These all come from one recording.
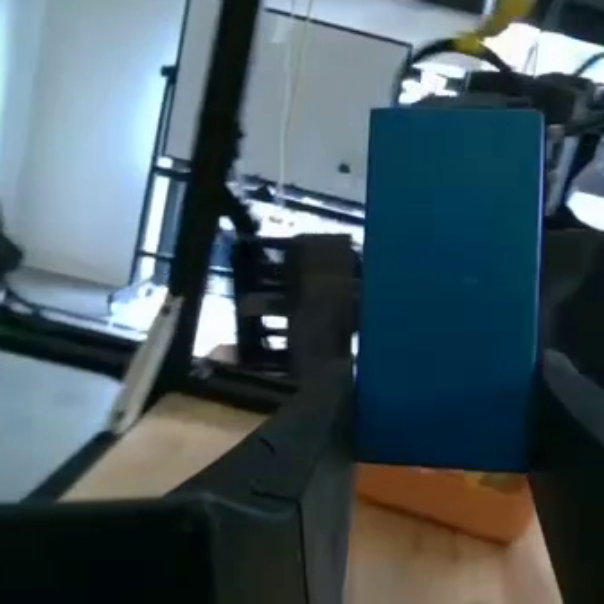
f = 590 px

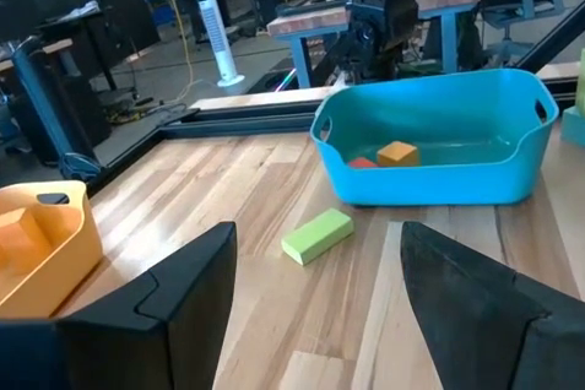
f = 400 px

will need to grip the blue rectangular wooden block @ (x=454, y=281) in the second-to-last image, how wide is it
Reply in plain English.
To grasp the blue rectangular wooden block @ (x=454, y=281) in the second-to-last image, the gripper must open about 3 cm.
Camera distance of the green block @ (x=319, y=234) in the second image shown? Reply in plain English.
The scene depth at the green block @ (x=319, y=234) in the second image shown is 35 cm.
